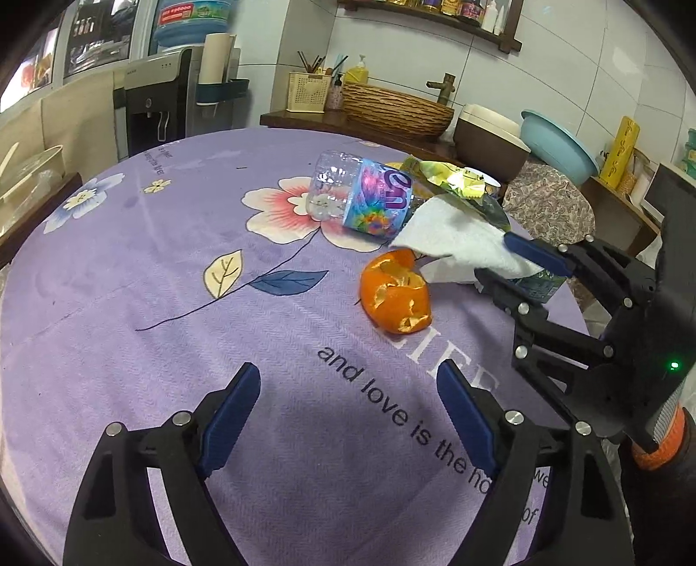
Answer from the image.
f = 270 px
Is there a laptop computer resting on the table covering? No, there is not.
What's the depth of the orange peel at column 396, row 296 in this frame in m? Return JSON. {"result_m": 0.170}
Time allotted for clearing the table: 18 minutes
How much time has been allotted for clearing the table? 18 minutes
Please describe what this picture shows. Black gripper jaws extend over a table with a purple covering, on which lie an orange peel and a clear plastic bottle, while another black gripper at the right holds a white tissue or cloth and household items stand in the background.
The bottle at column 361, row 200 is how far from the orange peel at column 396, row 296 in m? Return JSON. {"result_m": 0.086}
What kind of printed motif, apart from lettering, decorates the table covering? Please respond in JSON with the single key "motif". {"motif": "flowers and leaves"}
